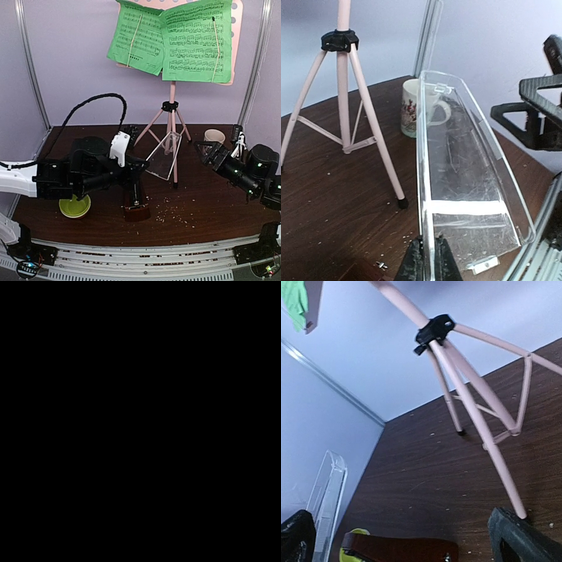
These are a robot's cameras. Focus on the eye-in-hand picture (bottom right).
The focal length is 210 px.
My hand camera: how far up or down to the metronome at (x=396, y=550) from my aim? Tell me briefly.
Estimate: 8.0 inches down.
how far do the fingers have to go forward to get to the metronome at (x=396, y=550)
Tell me briefly.
3.8 inches in the pointing direction.
How big is the sideways gap from the hand to the metronome at (x=396, y=550), and which way? Tell me briefly.
That's 0.2 inches to the left.
